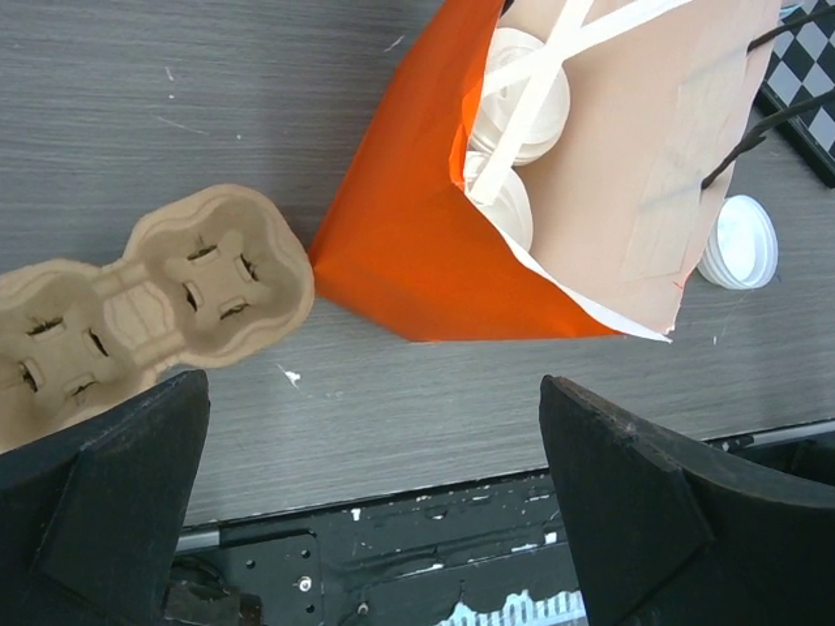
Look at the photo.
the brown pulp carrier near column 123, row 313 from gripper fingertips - 0.237 metres.
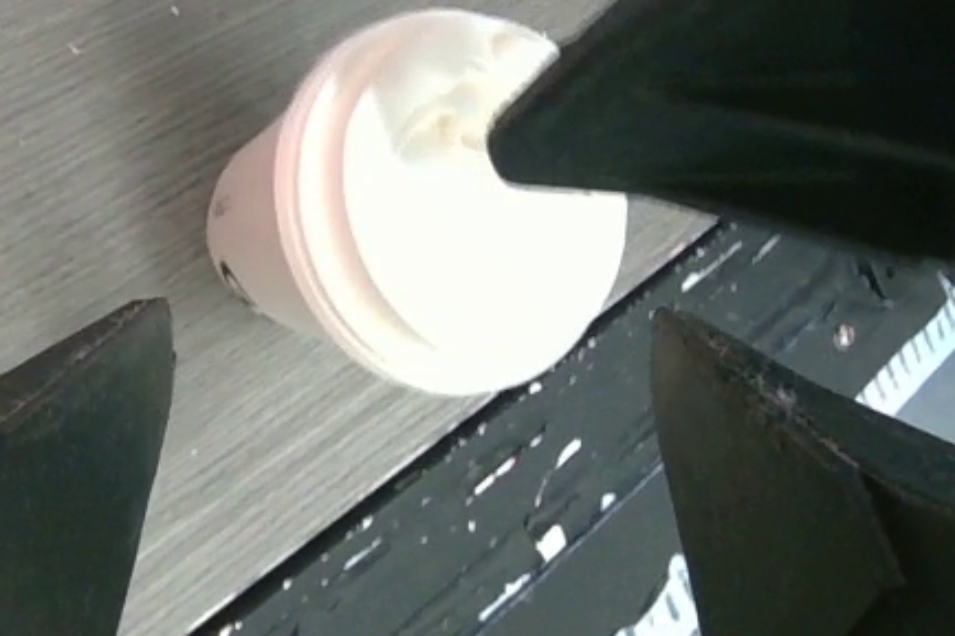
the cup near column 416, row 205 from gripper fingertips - 0.057 metres.
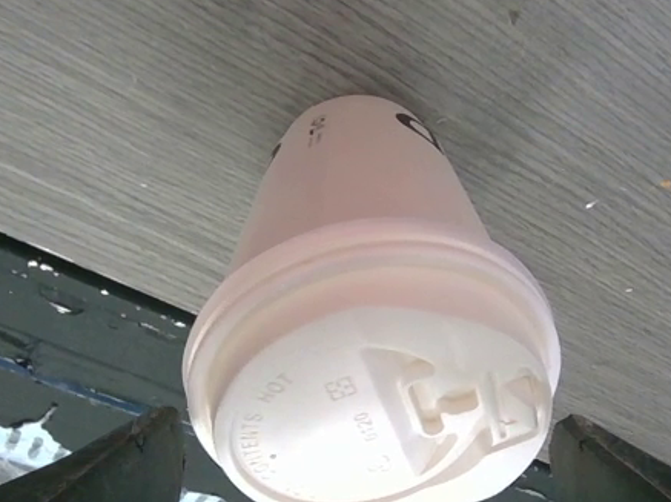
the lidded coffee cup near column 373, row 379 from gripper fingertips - 0.011 metres.
